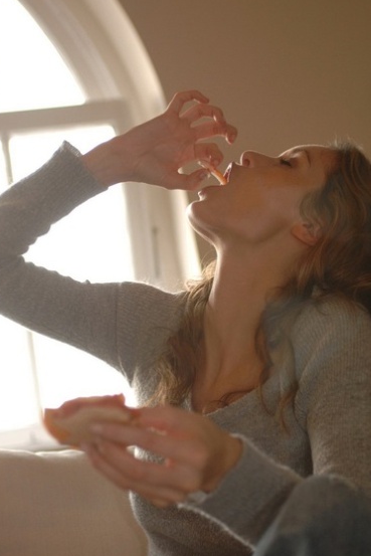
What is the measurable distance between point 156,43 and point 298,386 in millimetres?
1612

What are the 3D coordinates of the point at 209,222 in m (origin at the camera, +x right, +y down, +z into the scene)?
(0.04, -0.10, 1.63)

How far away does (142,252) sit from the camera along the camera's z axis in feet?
9.61

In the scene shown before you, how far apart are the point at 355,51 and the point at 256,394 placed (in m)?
1.68

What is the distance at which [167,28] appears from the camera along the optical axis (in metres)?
2.76

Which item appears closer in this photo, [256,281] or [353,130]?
[256,281]

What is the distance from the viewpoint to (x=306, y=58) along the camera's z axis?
2803 millimetres

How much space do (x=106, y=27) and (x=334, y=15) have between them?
752 millimetres

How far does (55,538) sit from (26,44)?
186 centimetres

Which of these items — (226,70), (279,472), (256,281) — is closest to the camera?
(279,472)

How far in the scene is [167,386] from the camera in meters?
1.59

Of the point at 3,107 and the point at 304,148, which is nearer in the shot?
the point at 304,148

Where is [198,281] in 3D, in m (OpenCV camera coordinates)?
(0.03, 0.01, 1.82)

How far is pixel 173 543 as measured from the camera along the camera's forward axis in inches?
59.0

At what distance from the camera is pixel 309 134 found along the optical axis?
274 centimetres

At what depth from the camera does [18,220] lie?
67.9 inches

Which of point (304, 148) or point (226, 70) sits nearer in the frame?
point (304, 148)

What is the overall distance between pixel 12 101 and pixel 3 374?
91 centimetres

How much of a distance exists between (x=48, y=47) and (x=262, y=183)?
1.61 metres

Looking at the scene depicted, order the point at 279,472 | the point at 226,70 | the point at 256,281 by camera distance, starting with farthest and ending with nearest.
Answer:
the point at 226,70
the point at 256,281
the point at 279,472

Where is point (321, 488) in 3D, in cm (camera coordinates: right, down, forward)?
(15, 23, 98)

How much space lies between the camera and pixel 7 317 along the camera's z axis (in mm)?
1747

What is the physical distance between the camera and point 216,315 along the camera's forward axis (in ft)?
5.45
